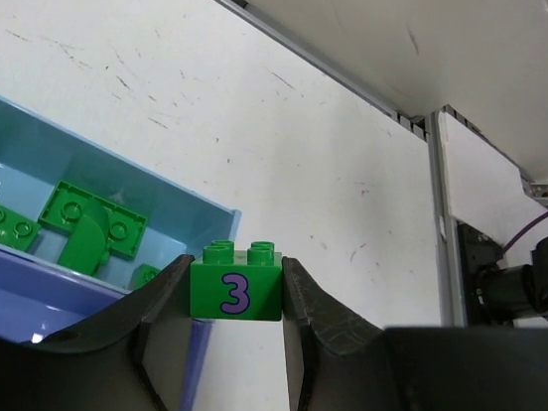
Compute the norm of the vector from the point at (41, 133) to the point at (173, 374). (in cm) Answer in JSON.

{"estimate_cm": 17.0}

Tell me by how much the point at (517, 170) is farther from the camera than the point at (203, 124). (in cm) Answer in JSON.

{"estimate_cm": 38.3}

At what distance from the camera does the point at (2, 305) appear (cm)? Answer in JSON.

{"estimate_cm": 21.2}

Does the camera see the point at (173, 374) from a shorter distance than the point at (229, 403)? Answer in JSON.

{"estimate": true}

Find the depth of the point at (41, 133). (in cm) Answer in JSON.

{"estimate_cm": 21.0}

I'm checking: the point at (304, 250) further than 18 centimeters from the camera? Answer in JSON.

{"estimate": true}

